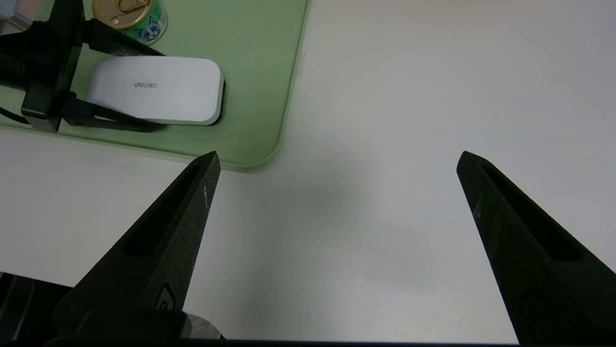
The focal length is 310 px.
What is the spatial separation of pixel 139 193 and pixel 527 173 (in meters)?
0.38

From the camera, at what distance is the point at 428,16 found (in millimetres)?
335

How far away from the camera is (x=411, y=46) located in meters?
0.33

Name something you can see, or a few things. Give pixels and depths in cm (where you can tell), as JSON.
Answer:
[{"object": "tin can", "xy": [125, 12]}, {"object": "white bench", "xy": [347, 240], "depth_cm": 29.2}]

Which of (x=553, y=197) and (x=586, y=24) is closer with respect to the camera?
(x=553, y=197)

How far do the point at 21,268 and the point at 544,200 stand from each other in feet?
1.67

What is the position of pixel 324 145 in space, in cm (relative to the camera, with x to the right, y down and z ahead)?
(1.3, -3.0, 31.2)

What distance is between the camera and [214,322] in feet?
0.94

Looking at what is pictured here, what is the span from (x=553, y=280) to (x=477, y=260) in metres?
0.24

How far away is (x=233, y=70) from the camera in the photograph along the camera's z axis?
1.094 ft

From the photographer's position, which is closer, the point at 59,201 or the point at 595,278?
the point at 595,278

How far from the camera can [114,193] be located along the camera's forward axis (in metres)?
0.32

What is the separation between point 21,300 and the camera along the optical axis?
12.02 inches

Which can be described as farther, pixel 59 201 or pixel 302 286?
pixel 59 201

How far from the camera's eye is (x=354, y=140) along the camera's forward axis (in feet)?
1.02

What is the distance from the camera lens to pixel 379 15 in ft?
1.11

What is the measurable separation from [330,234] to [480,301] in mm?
144

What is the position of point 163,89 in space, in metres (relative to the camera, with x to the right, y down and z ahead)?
(-0.142, -0.083, 0.300)
